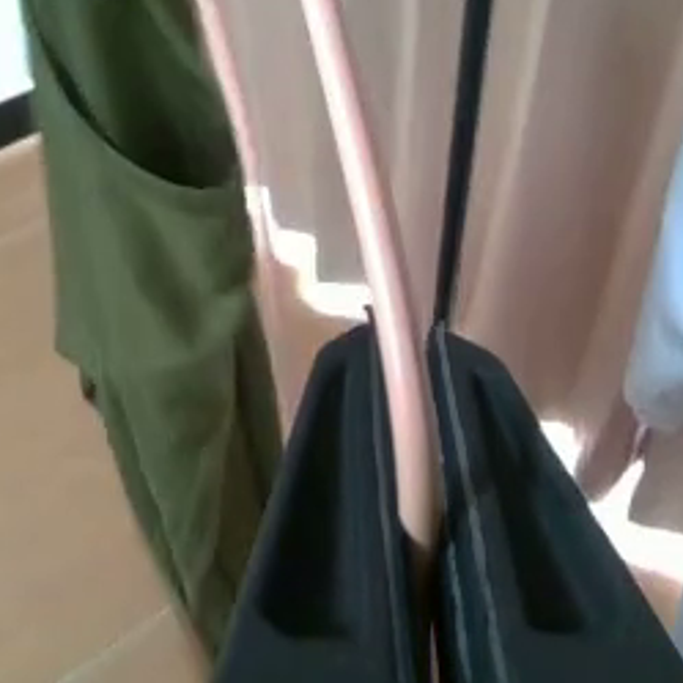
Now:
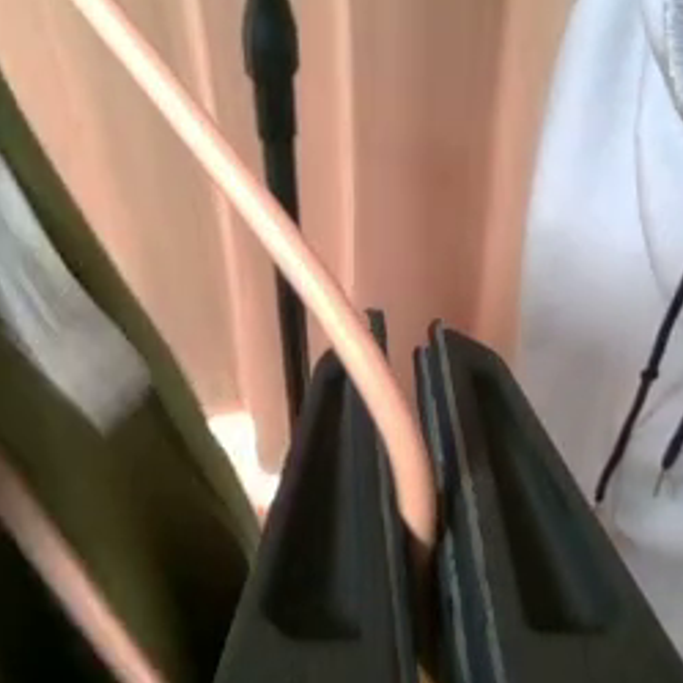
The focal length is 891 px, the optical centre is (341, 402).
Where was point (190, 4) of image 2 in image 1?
out of view
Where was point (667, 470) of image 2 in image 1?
out of view
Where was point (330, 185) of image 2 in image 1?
[516, 51]
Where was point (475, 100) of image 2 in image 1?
out of view
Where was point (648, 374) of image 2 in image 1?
out of view
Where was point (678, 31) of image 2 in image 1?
out of view
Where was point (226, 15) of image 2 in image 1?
out of view
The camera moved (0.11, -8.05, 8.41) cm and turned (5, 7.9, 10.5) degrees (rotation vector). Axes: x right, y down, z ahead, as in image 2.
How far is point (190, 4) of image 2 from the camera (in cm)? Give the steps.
In image 1: out of view, so can't triangulate
Depth ≈ 78.6 cm
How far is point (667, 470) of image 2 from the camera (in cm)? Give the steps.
In image 1: out of view, so can't triangulate
Depth ≈ 40.9 cm
